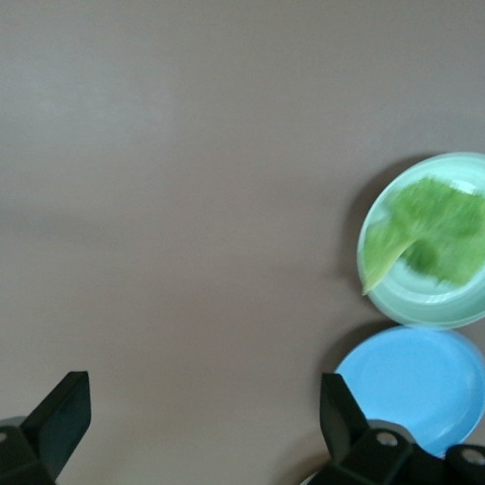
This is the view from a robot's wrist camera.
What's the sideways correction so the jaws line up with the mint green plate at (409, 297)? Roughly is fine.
224 millimetres to the right
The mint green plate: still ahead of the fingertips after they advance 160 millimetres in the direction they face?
yes
